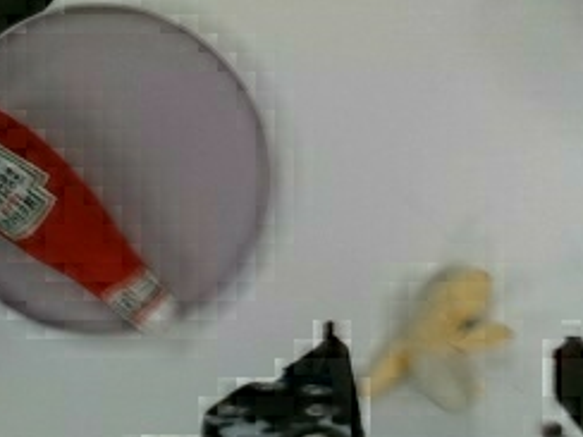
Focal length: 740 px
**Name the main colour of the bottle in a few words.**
Bright red

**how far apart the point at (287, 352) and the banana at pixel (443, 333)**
0.117 meters

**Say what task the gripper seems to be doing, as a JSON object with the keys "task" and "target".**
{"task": "reaching to pick up an object from the table", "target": "yellow banana-like object"}

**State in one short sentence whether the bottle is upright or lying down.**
The bottle is lying down on its side.

